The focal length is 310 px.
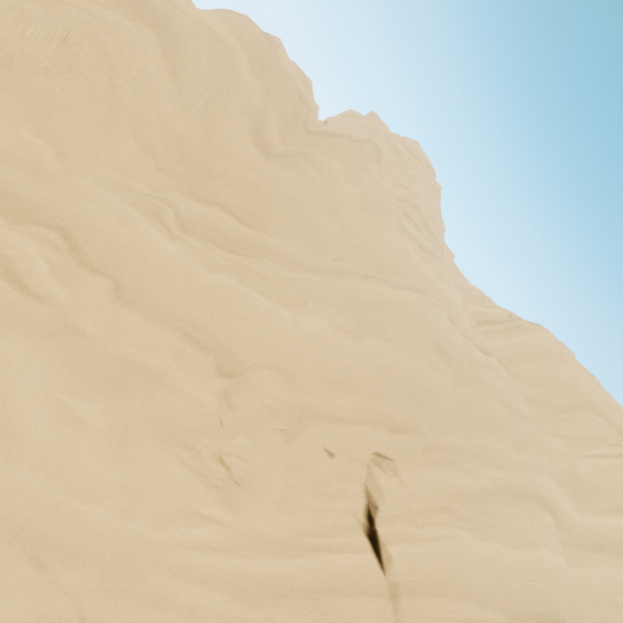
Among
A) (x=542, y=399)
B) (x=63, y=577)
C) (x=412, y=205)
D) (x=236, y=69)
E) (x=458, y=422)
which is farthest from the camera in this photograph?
(x=412, y=205)

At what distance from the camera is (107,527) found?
19.2ft

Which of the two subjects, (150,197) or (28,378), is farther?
(150,197)

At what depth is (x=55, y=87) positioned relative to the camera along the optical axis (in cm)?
612

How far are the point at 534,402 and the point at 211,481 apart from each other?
995cm

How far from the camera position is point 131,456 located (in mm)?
6141

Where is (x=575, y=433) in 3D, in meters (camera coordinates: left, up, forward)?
(-8.01, -3.70, 9.45)

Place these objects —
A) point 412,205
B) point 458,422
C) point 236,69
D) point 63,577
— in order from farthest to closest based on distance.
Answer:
point 412,205
point 458,422
point 236,69
point 63,577

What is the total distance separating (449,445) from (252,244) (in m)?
7.22

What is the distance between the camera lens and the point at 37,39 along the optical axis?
19.0 feet

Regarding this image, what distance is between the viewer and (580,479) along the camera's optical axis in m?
8.77

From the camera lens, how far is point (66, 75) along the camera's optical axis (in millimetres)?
6121

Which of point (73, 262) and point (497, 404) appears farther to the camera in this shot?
point (497, 404)

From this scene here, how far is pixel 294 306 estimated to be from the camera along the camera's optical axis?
7.22 metres

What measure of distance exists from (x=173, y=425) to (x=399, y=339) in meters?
5.43

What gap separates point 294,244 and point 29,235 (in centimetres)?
530

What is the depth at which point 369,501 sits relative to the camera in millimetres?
8117

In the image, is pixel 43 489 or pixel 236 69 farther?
pixel 236 69

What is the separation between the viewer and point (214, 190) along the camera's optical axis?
7863 millimetres

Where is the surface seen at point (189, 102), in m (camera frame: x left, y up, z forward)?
(2.79, 4.78, 7.12)

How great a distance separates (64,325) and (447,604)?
9647 millimetres

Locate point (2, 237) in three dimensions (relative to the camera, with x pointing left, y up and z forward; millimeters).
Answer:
(5302, 1277, 5344)

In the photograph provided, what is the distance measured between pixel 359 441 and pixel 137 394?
4981mm
